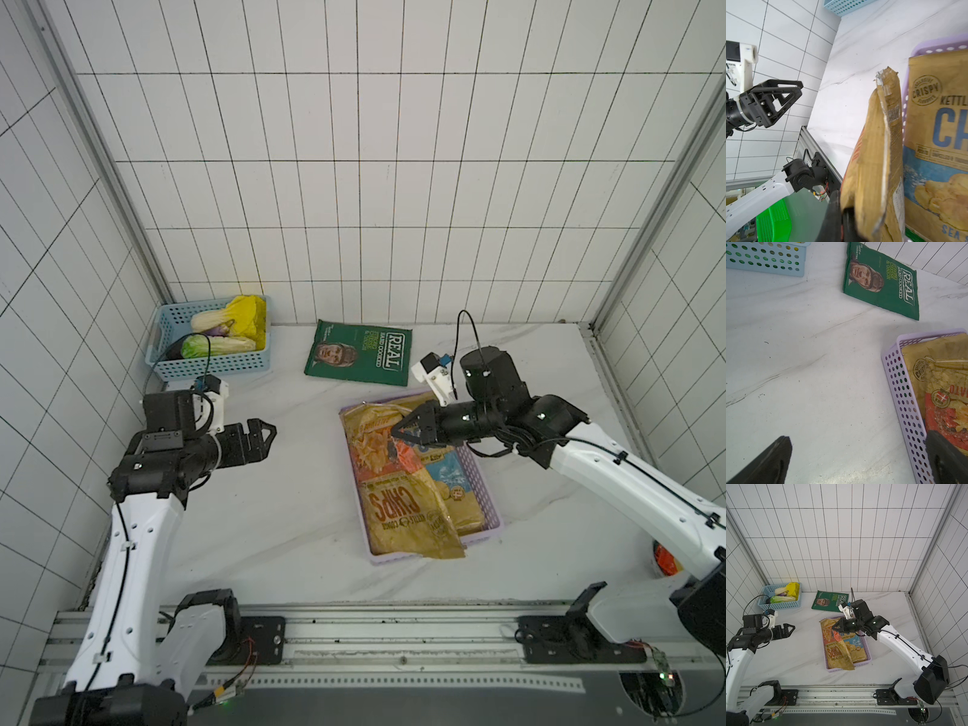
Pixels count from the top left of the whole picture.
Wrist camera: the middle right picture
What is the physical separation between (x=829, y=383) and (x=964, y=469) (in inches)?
9.93

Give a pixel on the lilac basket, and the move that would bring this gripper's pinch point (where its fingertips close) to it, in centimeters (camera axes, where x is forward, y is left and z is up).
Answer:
(899, 392), offset (20.9, -11.8, -1.2)

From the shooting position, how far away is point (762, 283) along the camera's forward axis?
0.30 m

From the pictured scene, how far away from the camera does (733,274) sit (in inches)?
11.04

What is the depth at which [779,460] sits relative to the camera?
8.2 cm

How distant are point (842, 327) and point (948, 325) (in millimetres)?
416

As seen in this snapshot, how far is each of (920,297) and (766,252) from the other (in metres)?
0.47

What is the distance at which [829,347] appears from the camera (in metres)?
0.32

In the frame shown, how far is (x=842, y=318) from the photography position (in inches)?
13.58

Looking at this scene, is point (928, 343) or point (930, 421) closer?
point (930, 421)

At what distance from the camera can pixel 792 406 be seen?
26.2 centimetres

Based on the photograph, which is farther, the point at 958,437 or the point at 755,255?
the point at 755,255

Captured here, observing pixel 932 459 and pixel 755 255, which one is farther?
pixel 755 255

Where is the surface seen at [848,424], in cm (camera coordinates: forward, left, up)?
(28.8, -0.4, -12.4)

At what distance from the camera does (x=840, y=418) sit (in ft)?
0.94

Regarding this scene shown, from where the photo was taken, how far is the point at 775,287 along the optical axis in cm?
30.6

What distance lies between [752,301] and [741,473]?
0.31 meters

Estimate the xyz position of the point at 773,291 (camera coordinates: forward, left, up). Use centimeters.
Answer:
(30.2, 16.2, 14.8)
